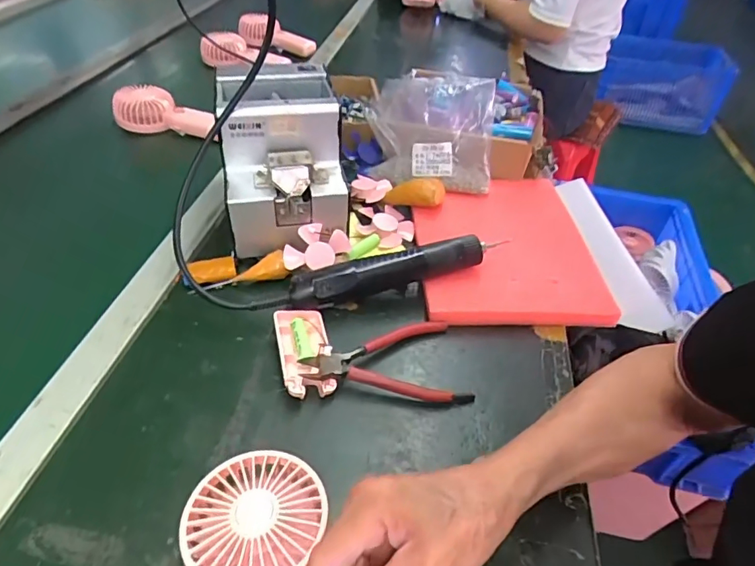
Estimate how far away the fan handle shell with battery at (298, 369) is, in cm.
44.5
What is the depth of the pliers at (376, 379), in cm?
44.2
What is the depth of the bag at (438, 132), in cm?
62.4
